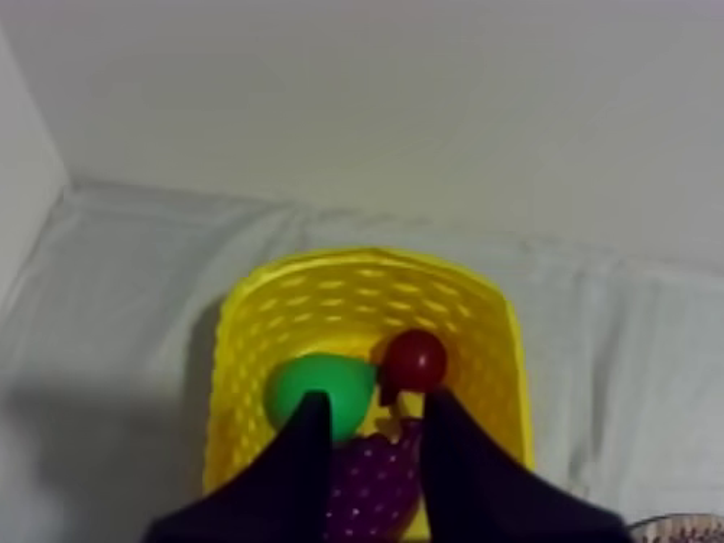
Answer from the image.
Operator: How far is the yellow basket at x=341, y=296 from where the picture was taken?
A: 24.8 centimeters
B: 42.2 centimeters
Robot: B
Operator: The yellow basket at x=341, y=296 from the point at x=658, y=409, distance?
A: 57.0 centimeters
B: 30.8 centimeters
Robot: B
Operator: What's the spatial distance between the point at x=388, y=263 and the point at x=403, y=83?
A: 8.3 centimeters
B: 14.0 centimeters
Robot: B
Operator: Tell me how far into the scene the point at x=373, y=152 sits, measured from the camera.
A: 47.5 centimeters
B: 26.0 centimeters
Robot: A
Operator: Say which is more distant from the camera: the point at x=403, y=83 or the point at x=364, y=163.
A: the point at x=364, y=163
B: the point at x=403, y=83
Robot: A
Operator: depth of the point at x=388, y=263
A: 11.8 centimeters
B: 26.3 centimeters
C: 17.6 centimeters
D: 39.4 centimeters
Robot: D
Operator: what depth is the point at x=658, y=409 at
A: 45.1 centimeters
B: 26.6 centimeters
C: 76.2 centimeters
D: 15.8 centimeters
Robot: A
